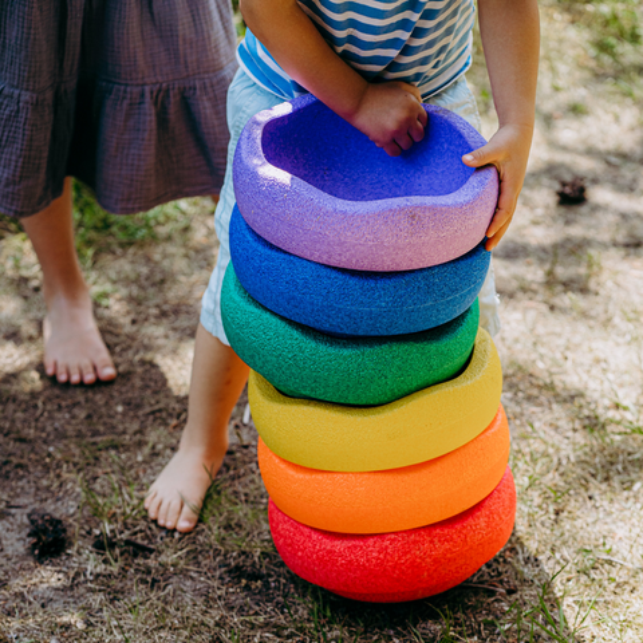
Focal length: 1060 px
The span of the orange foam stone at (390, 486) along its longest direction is 10.3 inches.
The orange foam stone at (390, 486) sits 46.5 inches from the camera.
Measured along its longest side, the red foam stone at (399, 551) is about 10.2 inches.
